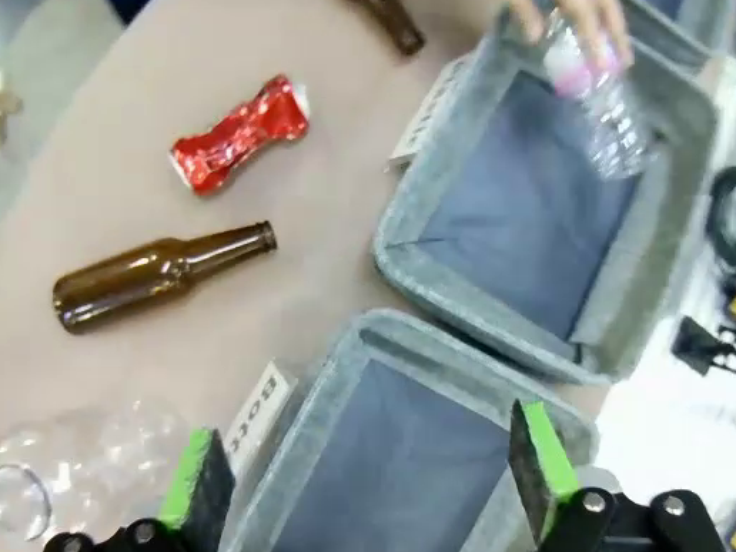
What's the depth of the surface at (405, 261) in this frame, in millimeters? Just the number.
417

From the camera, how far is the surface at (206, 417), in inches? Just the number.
16.5

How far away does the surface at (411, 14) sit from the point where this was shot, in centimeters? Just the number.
47.8

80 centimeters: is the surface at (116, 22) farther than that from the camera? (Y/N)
Y

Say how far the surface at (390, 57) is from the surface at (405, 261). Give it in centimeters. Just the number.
20.6

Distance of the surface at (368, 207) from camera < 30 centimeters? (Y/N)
N

